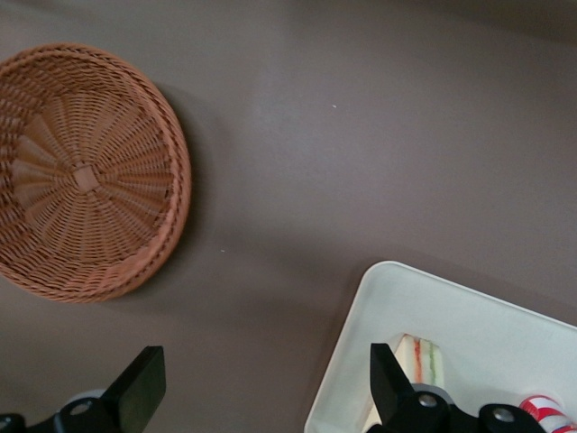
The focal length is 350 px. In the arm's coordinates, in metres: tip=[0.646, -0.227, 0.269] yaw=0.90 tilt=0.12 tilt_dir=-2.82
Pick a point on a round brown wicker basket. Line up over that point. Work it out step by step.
Round brown wicker basket: pixel (95, 164)
Going straight down, the gripper lands at: (303, 242)
Offset right in the image ~ -0.257 m
Offset up in the image ~ 0.101 m
Image right, in the arm's axes = (cos(yaw), sin(yaw)) = (cos(0.90), sin(0.90)) = (0.622, 0.783)
Image up, in the arm's axes = (-sin(yaw), cos(yaw)) = (-0.783, 0.622)
Move = offset right * image right + offset up * image up = -0.257 * (0.622, 0.783) + 0.101 * (-0.783, 0.622) = (-0.239, -0.138) m
New position = tip + move = (0.646, -0.227) + (-0.239, -0.138) = (0.407, -0.365) m
Distance to move = sqrt((-0.239)**2 + (-0.138)**2) = 0.276 m
Already lined up (within 0.02 m)? 0.276 >= 0.02, so no
